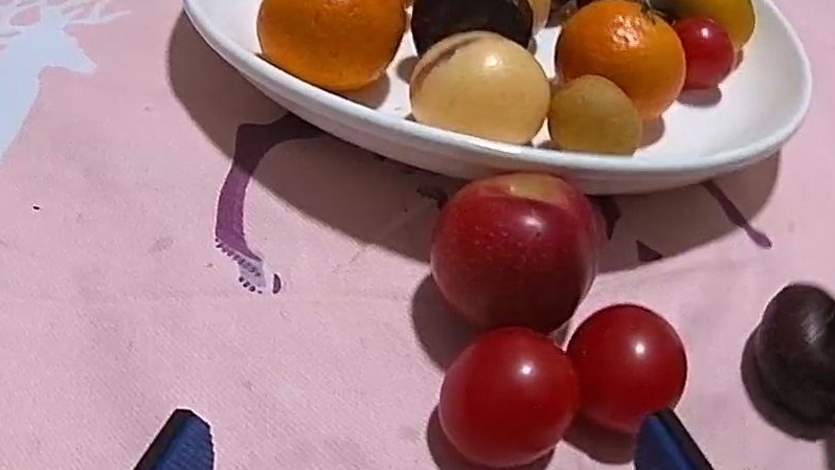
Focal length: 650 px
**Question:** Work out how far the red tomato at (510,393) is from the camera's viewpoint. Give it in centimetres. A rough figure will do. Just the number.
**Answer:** 12

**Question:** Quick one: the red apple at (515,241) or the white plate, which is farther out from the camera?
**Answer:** white plate

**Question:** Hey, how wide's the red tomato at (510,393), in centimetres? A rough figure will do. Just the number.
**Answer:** 3

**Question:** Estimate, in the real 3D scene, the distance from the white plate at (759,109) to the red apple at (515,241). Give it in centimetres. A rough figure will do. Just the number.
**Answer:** 15

